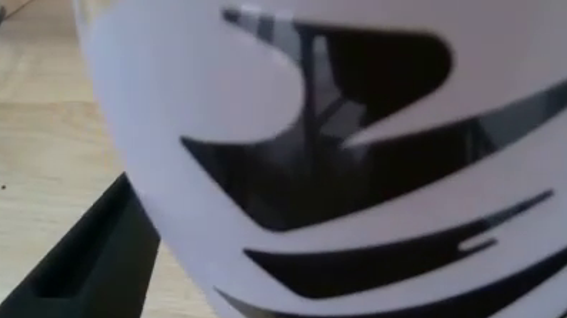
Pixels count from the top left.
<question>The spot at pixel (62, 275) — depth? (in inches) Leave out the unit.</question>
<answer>3.3</answer>
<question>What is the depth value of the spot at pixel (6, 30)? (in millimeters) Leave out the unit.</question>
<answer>446</answer>
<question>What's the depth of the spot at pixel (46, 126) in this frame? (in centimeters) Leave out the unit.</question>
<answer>31.7</answer>
